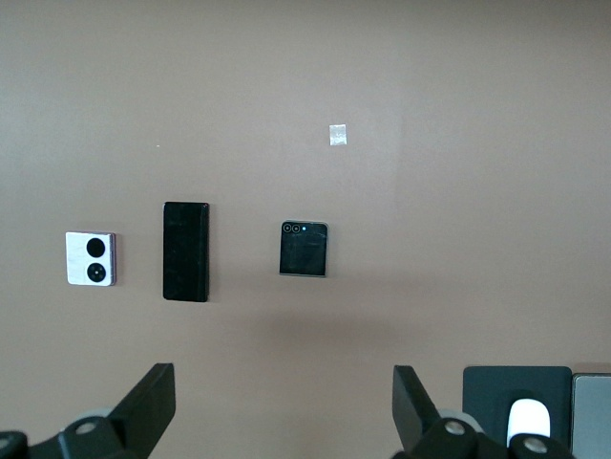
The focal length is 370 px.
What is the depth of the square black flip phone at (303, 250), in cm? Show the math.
Real span ≈ 8.2 cm
Endpoints: (302, 275), (305, 222)
Apparent span = √((305 − 302)² + (275 − 222)²) = 53 px
Depth = focal length × real span / apparent span = 370 × 8.2 / 53 = 57.2 cm
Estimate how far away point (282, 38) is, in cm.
54.0
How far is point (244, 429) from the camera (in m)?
0.610
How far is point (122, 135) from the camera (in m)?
0.574
